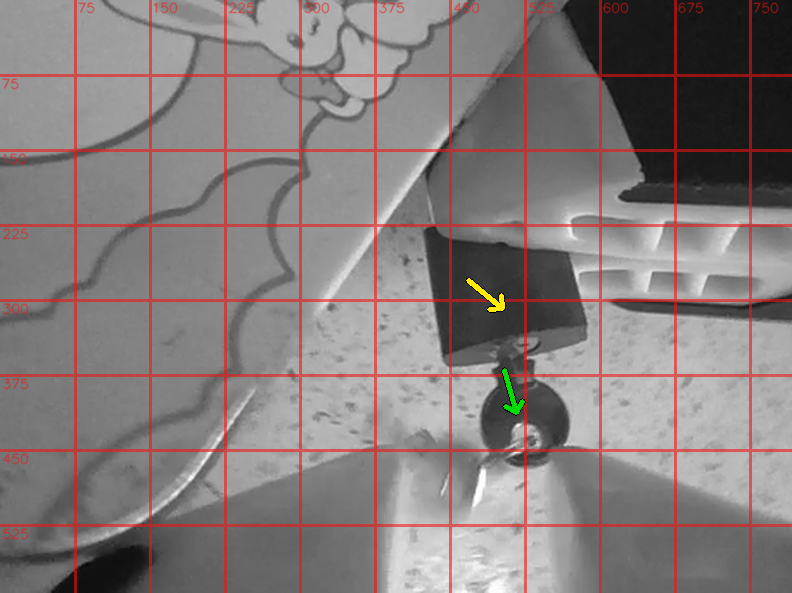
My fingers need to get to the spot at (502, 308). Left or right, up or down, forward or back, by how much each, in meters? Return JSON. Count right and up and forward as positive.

{"right_m": 0.004, "up_m": 0.012, "forward_m": 0.025}

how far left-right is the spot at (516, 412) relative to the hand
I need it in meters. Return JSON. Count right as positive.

{"right_m": 0.006}

